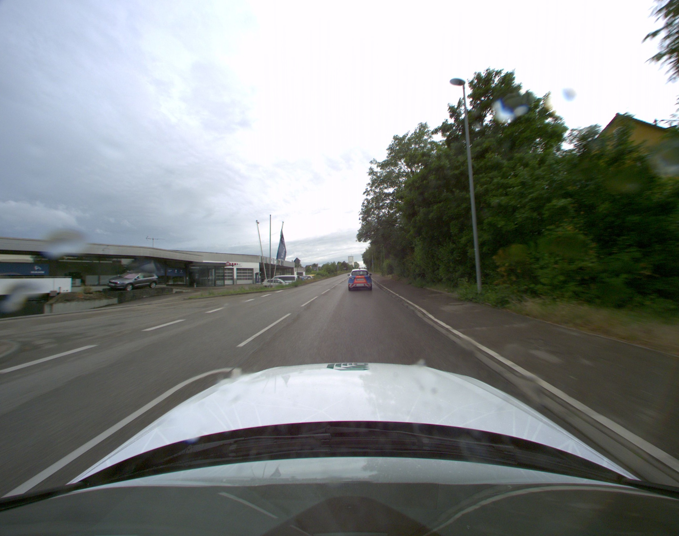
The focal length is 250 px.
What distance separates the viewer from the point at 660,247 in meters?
6.83

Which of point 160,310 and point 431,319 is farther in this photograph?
point 160,310

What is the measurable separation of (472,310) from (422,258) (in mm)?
8791

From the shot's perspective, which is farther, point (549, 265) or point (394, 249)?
point (394, 249)

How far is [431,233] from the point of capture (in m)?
14.1

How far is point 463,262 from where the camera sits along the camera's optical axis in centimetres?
1268

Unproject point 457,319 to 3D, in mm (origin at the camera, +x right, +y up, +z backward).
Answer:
(3045, -1408, -6837)

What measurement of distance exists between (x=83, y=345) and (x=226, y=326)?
9.59ft

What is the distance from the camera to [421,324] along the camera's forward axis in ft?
22.5

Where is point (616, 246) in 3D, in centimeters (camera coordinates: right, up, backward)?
(822, 61, -768)

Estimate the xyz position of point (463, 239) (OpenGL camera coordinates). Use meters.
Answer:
(5.08, 1.15, -10.80)

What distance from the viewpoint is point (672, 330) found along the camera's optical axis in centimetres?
423

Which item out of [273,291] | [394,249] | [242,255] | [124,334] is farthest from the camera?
[242,255]

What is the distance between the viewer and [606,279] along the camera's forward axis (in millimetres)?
6664

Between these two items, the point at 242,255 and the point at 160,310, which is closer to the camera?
the point at 160,310

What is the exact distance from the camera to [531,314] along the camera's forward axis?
6.50 meters

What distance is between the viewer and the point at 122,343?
5.69 meters

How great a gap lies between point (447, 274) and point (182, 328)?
11.6 meters

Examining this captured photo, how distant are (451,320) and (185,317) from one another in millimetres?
8833

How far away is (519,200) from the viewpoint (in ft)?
28.2

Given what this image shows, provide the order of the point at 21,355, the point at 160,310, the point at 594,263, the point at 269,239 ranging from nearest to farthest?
the point at 21,355 < the point at 594,263 < the point at 160,310 < the point at 269,239

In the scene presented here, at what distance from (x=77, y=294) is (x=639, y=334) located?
32514 mm

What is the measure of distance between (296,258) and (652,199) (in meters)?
25.6
